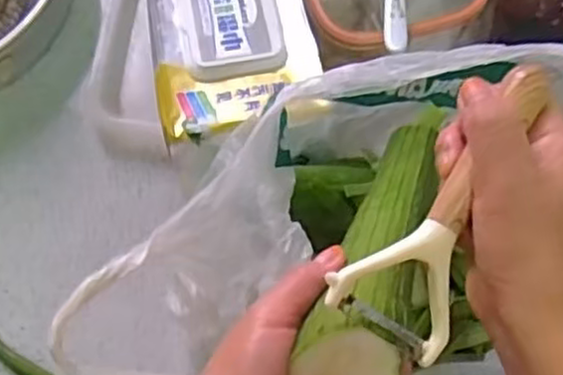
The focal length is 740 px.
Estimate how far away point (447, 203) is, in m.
0.324
